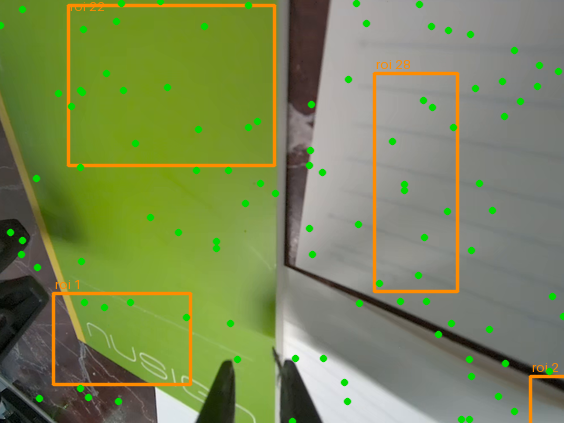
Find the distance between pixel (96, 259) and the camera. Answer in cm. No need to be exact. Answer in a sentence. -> The distance from the camera to pixel (96, 259) is 15 cm.
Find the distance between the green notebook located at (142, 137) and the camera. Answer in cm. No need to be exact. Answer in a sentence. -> From the look of it, the green notebook located at (142, 137) is 10 cm from the camera.
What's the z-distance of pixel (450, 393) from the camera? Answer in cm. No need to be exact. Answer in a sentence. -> In camera coordinates, pixel (450, 393) has a depth of 9 cm.
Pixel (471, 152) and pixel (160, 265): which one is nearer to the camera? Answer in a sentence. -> Out of pixel (471, 152) and pixel (160, 265), closest to the camera is pixel (471, 152).
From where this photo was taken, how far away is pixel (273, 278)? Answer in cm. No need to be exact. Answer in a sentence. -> Pixel (273, 278) is at a depth of 10 cm.
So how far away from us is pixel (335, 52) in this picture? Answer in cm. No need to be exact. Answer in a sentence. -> From the look of it, pixel (335, 52) is 7 cm from the camera.
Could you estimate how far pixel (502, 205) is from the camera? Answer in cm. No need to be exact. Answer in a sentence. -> The distance from the camera to pixel (502, 205) is 7 cm.
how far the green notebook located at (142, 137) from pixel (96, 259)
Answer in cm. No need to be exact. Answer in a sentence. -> The distance separating the green notebook located at (142, 137) and pixel (96, 259) is roughly 8 cm.
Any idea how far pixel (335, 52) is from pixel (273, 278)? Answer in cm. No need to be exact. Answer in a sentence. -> The actual distance between pixel (335, 52) and pixel (273, 278) is close to 7 cm.
